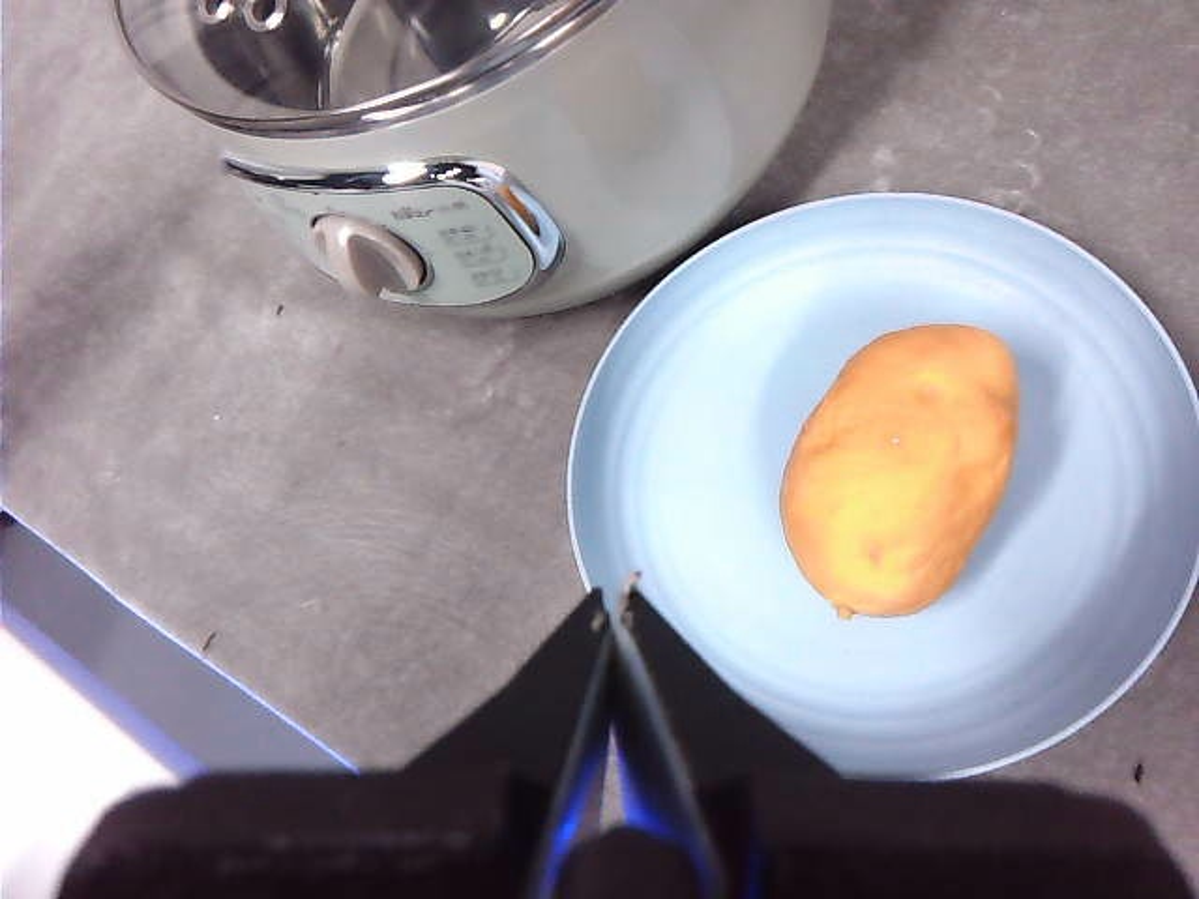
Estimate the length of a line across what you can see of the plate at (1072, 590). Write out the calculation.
True span ~ 19.8 cm
Opposite edges: (658, 286), (1154, 652)
Apparent span = sqrt((1154 - 658)**2 + (652 - 286)**2) = 616 px
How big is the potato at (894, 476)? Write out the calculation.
True span ~ 9.2 cm
Opposite edges: (827, 598), (977, 328)
Apparent span = sqrt((977 - 827)**2 + (598 - 328)**2) = 309 px
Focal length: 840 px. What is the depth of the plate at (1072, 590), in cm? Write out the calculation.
Depth = focal length * true span / apparent span = 840 * 19.8 / 616 = 27.0 cm
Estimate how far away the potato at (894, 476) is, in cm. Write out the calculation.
Depth = focal length * true span / apparent span = 840 * 9.2 / 309 = 25.0 cm
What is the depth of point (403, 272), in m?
0.292
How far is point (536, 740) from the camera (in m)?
0.085
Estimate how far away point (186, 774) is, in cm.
35.3
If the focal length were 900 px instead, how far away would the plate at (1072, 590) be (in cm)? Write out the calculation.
Depth = focal length * true span / apparent span = 900 * 19.8 / 616 = 28.9 cm
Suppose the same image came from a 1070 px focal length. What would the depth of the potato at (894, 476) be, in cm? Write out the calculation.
Depth = focal length * true span / apparent span = 1070 * 9.2 / 309 = 31.9 cm
